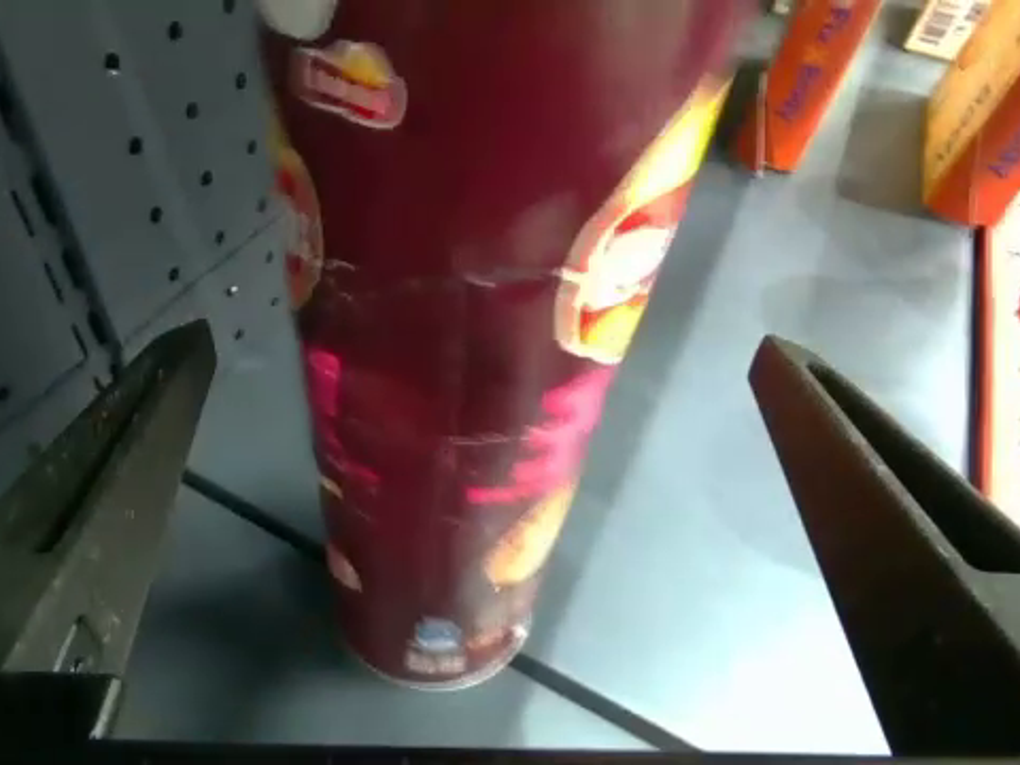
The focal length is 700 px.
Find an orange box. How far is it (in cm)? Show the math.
Pixel: (789, 109)
Endpoints: (772, 61), (834, 93)
Size in pixels = √((834 - 772)² + (93 - 61)²) = 70 px
Actual size ≈ 3.7 cm
Depth = focal length · actual size / size in pixels = 700 · 3.7 / 70 = 37.0 cm
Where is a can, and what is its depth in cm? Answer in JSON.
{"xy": [496, 124], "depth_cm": 7.7}
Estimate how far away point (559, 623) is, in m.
0.222
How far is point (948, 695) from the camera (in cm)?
7.7
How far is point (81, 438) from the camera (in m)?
0.093
